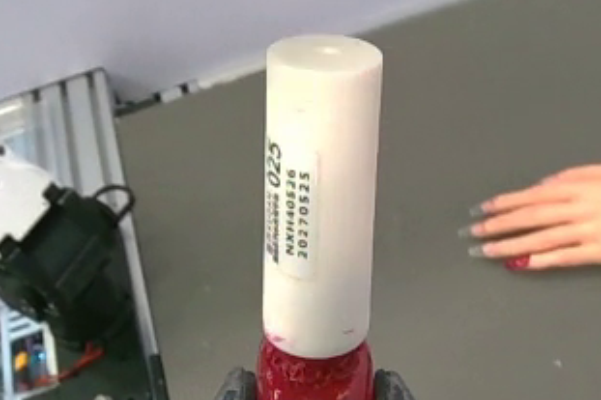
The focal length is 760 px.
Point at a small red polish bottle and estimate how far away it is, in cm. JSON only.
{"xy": [325, 80], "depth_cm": 9.0}
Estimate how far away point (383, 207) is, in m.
0.66
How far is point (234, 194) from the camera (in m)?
0.69
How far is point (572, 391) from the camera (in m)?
0.54
